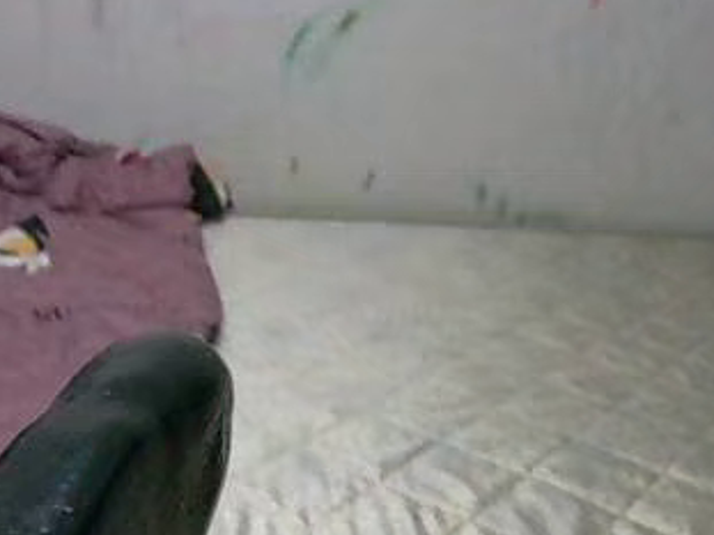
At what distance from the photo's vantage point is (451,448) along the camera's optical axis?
875 mm

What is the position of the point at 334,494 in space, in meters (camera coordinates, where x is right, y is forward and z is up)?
(-0.019, 0.796, -0.196)

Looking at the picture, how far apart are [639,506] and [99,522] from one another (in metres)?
0.802

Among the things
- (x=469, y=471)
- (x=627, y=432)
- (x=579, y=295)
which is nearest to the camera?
(x=469, y=471)

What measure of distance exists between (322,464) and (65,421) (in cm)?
77.6

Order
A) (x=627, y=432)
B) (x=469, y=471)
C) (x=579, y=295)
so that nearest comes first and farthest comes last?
(x=469, y=471)
(x=627, y=432)
(x=579, y=295)

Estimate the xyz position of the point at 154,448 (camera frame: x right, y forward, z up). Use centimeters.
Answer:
(-1.7, 8.0, -1.5)

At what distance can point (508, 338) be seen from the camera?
1.126 metres

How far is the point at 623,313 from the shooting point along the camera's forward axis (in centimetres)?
122.5

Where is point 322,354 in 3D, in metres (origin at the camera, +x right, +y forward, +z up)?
(-0.037, 1.051, -0.099)

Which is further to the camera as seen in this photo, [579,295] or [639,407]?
[579,295]

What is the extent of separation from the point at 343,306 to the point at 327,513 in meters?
0.440

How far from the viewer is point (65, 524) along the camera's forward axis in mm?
68

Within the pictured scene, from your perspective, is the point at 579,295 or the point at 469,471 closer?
the point at 469,471

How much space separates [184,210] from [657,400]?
2.324 ft

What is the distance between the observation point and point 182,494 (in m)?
0.089

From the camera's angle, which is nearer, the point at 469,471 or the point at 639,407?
the point at 469,471

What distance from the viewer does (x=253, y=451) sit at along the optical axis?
0.854 metres

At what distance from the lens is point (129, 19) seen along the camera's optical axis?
1.389 m

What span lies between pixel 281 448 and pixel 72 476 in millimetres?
804

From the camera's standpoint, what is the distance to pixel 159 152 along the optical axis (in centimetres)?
137.5

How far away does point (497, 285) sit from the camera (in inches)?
50.82

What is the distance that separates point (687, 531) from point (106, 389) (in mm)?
780
